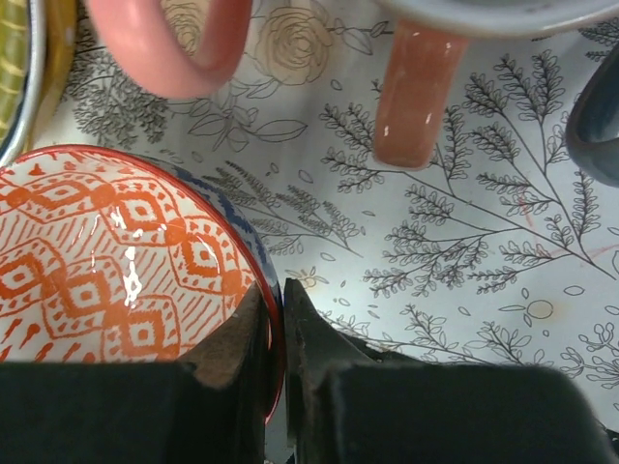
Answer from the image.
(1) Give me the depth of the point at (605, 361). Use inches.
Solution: about 6.9 inches
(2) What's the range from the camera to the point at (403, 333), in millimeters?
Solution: about 191 millimeters
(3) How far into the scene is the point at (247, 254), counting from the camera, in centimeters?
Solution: about 11.7 centimeters
